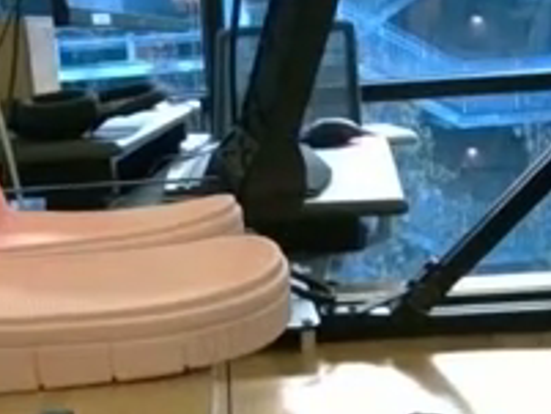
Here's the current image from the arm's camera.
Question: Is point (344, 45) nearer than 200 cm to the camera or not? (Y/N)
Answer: N

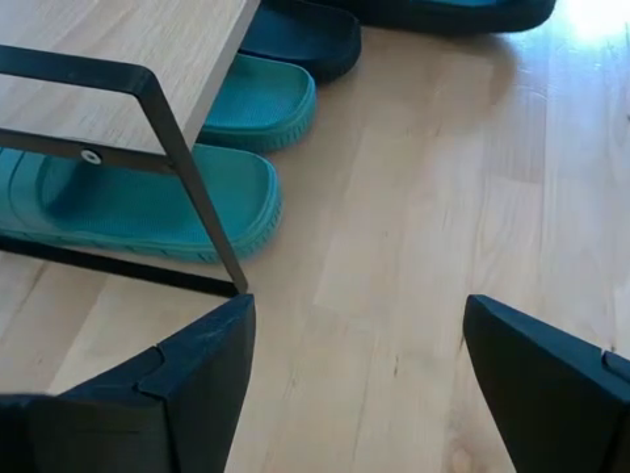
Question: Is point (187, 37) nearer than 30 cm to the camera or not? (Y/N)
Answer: Y

